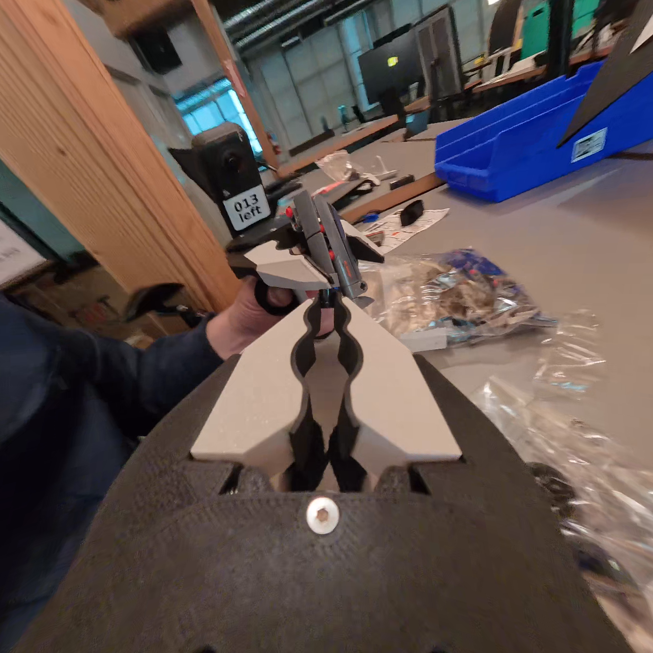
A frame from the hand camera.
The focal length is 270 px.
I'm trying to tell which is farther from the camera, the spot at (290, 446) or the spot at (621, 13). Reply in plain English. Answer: Between the spot at (290, 446) and the spot at (621, 13), the one lying at greater depth is the spot at (621, 13).
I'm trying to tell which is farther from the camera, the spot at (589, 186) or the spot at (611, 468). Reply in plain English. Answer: Between the spot at (589, 186) and the spot at (611, 468), the one lying at greater depth is the spot at (589, 186).
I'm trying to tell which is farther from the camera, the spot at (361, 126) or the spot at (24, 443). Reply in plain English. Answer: Between the spot at (361, 126) and the spot at (24, 443), the one lying at greater depth is the spot at (361, 126).
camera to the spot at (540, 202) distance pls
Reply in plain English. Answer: The depth at the spot at (540, 202) is 40.4 centimetres.
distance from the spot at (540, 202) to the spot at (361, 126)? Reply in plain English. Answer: A string stretched from the spot at (540, 202) to the spot at (361, 126) would measure 203.4 centimetres.
